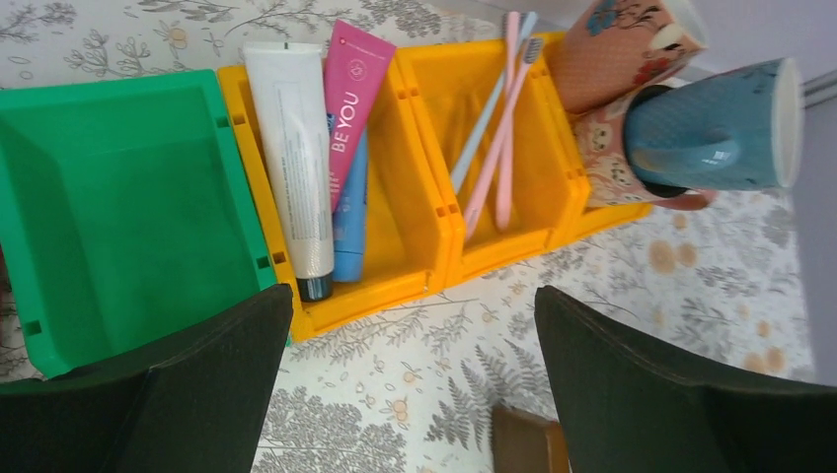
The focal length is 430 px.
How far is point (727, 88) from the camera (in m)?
0.26
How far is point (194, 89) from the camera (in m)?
0.26
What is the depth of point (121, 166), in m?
0.30
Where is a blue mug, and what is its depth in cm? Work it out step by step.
Location: (713, 133)
Edges: (710, 77), (719, 189)
Span in pixels = √((719 − 710)² + (189 − 77)²) = 112 px
Physical span ≈ 7.4 cm
Distance from the camera = focal length × physical span ÷ span in pixels = 430 × 7.4 ÷ 112 = 28.4 cm
